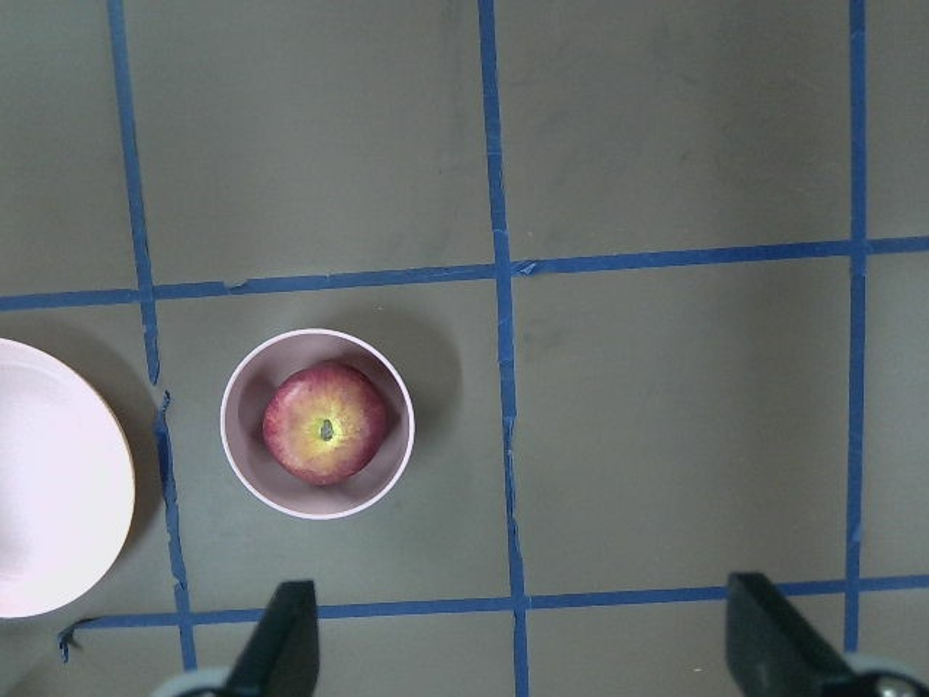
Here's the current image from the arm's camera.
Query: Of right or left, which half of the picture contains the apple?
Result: left
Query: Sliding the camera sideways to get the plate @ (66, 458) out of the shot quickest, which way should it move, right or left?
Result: right
